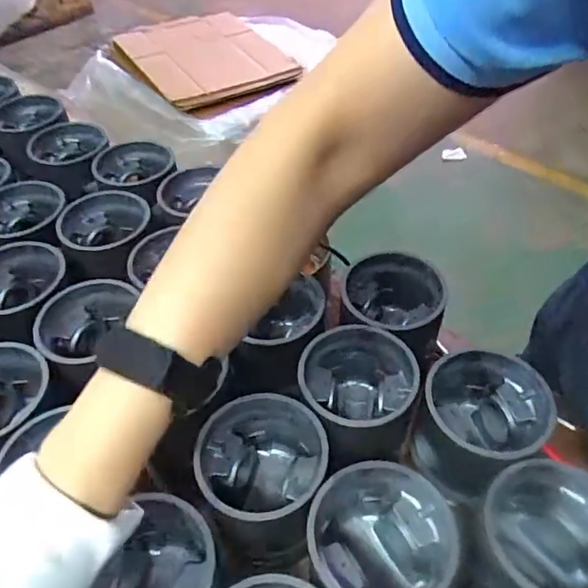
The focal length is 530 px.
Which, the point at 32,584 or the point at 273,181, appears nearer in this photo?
the point at 32,584

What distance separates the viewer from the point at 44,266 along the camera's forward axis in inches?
21.32

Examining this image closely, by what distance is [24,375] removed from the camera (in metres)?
0.460

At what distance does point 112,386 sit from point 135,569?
171mm

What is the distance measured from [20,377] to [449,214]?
480 mm

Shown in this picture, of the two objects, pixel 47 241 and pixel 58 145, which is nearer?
pixel 47 241

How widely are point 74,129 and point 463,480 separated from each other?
1.990 feet

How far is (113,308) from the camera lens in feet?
1.650

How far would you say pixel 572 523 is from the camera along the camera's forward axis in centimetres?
33.8

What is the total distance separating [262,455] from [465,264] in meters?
0.387

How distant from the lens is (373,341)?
1.456 feet

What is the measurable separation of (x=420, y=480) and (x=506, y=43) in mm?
261

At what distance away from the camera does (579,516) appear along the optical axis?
1.121 feet

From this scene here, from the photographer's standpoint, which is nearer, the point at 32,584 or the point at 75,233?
the point at 32,584

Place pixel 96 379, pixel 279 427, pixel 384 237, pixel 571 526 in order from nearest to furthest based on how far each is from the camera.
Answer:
pixel 96 379 → pixel 571 526 → pixel 279 427 → pixel 384 237

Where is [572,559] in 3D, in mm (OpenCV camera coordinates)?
(185, 176, 347)

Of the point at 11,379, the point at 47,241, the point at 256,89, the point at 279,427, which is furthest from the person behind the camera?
the point at 256,89

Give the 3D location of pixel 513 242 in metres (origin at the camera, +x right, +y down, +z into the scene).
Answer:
(0.274, -0.065, 0.659)

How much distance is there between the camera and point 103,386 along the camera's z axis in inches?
10.56

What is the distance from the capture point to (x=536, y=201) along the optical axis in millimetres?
621

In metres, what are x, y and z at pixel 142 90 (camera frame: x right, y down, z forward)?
(-0.679, -0.913, 2.387)

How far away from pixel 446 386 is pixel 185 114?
2057 mm

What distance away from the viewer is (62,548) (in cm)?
23.7
